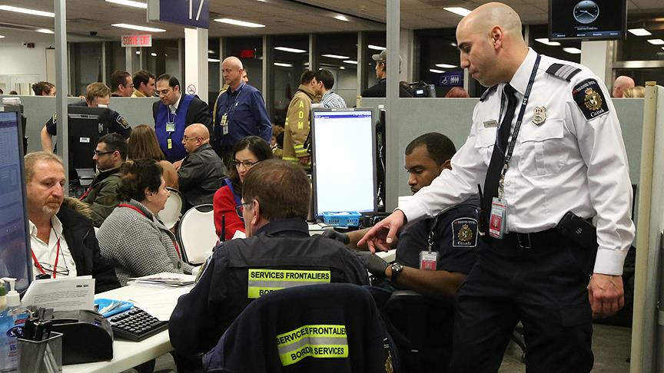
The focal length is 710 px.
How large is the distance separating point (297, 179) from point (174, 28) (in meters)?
13.2

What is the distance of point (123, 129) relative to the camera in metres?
6.18

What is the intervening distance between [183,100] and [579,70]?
481 centimetres

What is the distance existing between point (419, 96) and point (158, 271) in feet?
14.5

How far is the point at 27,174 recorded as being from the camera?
2.62 meters

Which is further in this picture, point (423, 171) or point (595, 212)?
point (423, 171)

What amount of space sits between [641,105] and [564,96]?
9.52 feet

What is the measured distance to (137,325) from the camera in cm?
207

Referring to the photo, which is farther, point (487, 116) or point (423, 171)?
point (423, 171)

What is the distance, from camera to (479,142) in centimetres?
242

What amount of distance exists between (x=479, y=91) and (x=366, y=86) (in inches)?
102

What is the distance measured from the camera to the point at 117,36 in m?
17.0

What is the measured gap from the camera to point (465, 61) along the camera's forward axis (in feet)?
7.68

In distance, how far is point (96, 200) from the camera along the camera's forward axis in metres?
4.10

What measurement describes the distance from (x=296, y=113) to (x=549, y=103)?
3.88 m

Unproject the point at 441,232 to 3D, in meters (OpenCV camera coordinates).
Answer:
(0.41, 0.17, 2.66)

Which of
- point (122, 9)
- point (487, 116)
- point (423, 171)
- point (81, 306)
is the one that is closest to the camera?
point (81, 306)

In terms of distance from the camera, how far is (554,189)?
2.15 metres

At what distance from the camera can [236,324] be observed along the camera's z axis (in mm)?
1694

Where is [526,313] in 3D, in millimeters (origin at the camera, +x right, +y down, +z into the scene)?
(605, 397, 2221)

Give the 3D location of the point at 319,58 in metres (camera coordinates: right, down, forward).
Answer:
(-0.28, -2.81, 15.62)

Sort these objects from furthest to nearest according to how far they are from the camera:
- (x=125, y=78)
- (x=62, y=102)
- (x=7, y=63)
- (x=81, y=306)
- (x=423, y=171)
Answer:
(x=7, y=63)
(x=125, y=78)
(x=62, y=102)
(x=423, y=171)
(x=81, y=306)

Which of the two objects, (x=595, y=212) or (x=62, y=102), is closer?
(x=595, y=212)
